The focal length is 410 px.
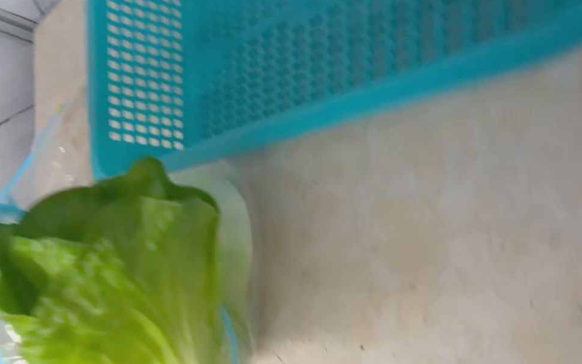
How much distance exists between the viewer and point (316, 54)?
35.1cm

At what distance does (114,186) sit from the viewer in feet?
0.61

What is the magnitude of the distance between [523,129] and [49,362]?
0.27m

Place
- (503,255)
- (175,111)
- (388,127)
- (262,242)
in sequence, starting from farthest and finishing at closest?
(175,111)
(262,242)
(388,127)
(503,255)

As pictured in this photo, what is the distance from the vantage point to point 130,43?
387mm

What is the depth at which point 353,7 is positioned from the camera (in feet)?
1.11

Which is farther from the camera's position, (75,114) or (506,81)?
(75,114)

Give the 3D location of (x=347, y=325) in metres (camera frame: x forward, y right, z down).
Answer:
(0.314, 0.040, 0.102)

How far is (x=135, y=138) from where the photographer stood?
0.38 meters

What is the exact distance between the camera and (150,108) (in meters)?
0.39

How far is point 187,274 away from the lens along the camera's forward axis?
0.586 ft

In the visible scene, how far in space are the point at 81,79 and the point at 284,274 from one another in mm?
420

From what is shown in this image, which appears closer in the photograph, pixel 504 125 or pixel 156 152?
pixel 504 125

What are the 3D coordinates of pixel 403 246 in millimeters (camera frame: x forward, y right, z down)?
(299, 70, 43)

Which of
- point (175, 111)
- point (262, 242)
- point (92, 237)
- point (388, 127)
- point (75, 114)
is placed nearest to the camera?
point (92, 237)

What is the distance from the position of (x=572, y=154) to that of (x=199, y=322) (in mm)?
209

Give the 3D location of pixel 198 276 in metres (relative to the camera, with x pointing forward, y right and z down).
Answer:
(0.184, -0.044, 0.041)

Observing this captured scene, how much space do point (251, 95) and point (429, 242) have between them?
18.9cm

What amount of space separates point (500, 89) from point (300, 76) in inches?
5.34

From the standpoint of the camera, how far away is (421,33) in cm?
30.9

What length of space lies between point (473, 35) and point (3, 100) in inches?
27.06

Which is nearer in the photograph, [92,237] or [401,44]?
[92,237]

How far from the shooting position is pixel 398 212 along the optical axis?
0.997 feet
